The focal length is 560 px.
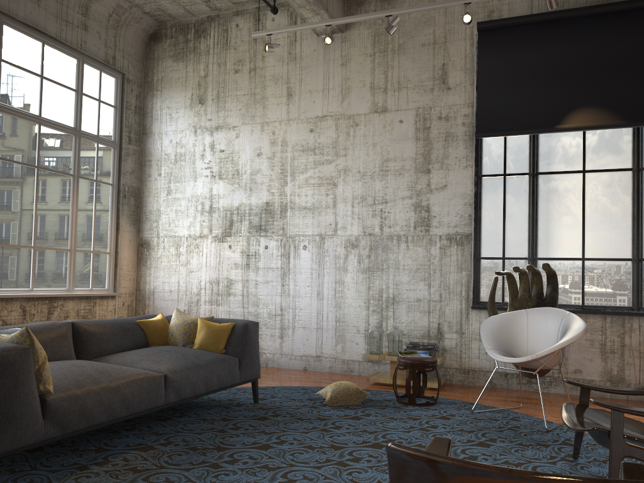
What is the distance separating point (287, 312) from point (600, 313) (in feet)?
12.9

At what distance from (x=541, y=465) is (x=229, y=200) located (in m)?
5.76

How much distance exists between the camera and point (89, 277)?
26.4 feet

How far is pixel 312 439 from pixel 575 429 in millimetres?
1891

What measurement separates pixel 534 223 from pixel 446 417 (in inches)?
112

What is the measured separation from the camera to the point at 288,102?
797 cm

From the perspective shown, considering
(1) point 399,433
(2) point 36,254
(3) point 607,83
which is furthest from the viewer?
(2) point 36,254

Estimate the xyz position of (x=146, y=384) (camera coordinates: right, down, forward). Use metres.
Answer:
(-1.27, 0.91, 4.04)

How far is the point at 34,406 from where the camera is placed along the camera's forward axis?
10.4 feet

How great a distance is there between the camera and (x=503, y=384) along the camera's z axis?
6.71 m

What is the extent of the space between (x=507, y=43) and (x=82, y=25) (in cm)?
572

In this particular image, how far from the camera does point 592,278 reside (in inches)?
256

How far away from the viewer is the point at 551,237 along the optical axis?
21.9 feet

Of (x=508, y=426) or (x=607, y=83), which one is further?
(x=607, y=83)

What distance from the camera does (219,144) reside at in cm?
837

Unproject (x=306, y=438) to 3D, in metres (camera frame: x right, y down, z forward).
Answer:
(-0.12, 1.40, 4.35)

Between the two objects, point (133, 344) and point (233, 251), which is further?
point (233, 251)

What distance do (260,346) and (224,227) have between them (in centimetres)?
183

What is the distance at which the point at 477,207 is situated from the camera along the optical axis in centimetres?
699

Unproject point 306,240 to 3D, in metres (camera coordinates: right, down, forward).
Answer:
(-0.21, -0.26, 7.77)

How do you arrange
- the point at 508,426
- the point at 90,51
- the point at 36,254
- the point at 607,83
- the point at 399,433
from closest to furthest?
1. the point at 399,433
2. the point at 508,426
3. the point at 607,83
4. the point at 36,254
5. the point at 90,51

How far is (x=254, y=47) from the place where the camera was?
8221mm

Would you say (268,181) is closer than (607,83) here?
No
